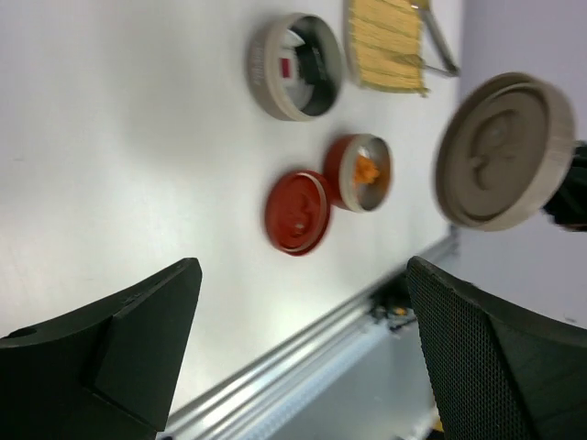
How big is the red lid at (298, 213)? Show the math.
True size ≈ 11.4 cm
Endpoints: (298, 171), (298, 255)
Size in pixels = 255 − 171 = 84 px
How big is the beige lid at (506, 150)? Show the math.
True size ≈ 11.1 cm
Endpoints: (476, 228), (535, 77)
Size in pixels = √((535 − 476)² + (228 − 77)²) = 162 px
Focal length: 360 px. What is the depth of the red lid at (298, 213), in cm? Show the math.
Depth = focal length × true size / size in pixels = 360 × 11.4 / 84 = 48.9 cm
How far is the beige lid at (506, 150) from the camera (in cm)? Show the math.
Depth = focal length × true size / size in pixels = 360 × 11.1 / 162 = 24.7 cm
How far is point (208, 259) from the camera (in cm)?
40.8
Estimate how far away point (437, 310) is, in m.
0.115
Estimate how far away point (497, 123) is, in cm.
26.5
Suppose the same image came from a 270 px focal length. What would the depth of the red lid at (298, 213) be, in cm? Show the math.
Depth = focal length × true size / size in pixels = 270 × 11.4 / 84 = 36.6 cm
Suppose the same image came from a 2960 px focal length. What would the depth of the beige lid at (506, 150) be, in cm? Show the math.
Depth = focal length × true size / size in pixels = 2960 × 11.1 / 162 = 202.8 cm
